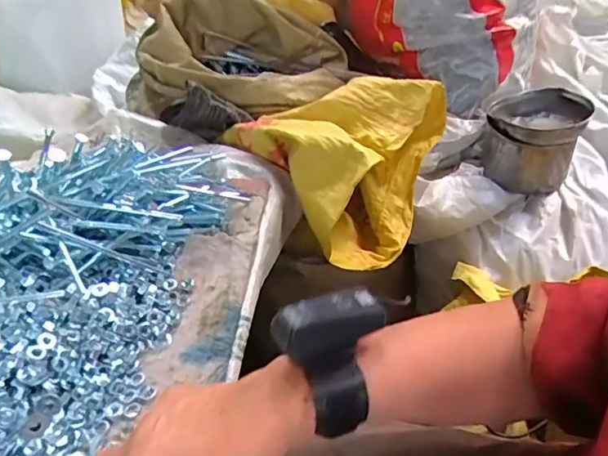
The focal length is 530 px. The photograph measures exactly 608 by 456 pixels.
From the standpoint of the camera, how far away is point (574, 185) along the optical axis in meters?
0.830

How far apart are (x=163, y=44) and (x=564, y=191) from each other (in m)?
0.651

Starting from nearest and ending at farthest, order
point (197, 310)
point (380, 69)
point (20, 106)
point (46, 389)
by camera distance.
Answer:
point (46, 389) → point (197, 310) → point (380, 69) → point (20, 106)

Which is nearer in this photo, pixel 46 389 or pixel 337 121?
pixel 46 389

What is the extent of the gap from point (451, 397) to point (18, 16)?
1.175 m

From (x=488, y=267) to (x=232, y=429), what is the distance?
1.815 ft

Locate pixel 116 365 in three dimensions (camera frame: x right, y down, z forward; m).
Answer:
(-0.157, 0.116, 0.457)

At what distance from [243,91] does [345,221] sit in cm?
22.5

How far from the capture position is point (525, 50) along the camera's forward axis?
92.8 cm

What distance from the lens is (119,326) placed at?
0.473 meters

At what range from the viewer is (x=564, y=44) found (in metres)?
1.058

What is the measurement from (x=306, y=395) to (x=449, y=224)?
0.501m

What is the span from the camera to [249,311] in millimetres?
506

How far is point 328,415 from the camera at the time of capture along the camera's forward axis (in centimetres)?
33.1

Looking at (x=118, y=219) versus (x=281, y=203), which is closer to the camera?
(x=118, y=219)

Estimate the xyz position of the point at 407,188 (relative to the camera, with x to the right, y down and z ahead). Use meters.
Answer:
(0.145, -0.056, 0.741)

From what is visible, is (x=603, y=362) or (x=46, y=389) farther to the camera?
(x=46, y=389)

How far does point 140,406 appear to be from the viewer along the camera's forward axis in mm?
432

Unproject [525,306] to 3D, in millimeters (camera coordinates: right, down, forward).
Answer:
(152, 54, 357)

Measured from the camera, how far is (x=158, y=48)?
80.3 cm

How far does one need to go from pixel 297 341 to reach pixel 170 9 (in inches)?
26.20

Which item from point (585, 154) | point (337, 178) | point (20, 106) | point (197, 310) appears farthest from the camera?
point (20, 106)

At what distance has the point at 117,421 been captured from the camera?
1.404ft
